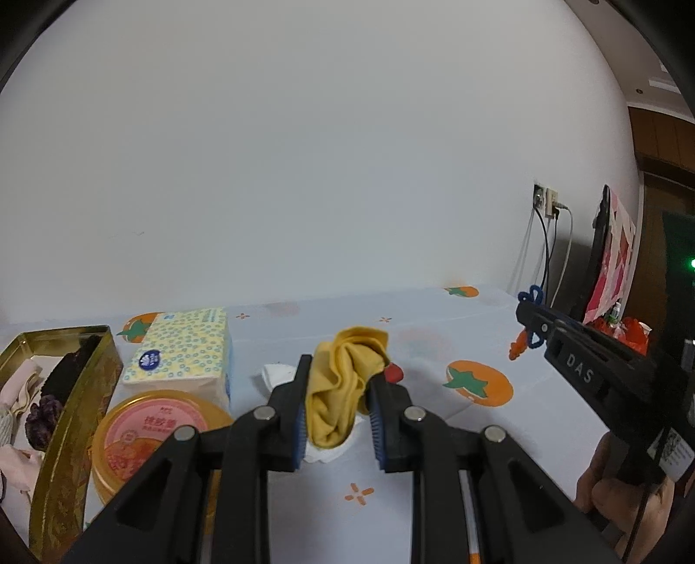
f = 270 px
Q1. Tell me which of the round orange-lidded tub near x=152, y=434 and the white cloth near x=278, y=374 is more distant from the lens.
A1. the white cloth

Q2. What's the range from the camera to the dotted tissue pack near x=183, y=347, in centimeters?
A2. approx. 20.1 centimeters

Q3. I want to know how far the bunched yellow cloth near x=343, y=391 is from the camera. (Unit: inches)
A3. approx. 3.6 inches

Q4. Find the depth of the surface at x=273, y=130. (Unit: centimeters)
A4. approx. 32.6 centimeters

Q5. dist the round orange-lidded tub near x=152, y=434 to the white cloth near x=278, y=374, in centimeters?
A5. approx. 12.7 centimeters

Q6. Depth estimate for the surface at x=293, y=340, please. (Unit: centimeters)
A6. approx. 33.3 centimeters

